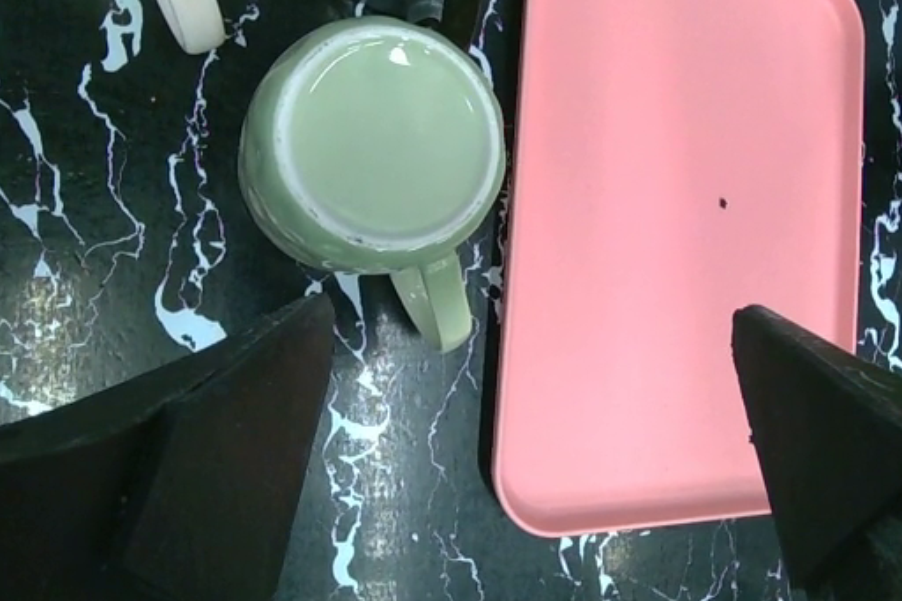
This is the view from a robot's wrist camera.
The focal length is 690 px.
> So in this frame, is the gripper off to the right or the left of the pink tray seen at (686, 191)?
Left.
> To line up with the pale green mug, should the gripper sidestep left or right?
Left.
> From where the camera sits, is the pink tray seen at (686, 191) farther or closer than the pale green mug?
Farther.
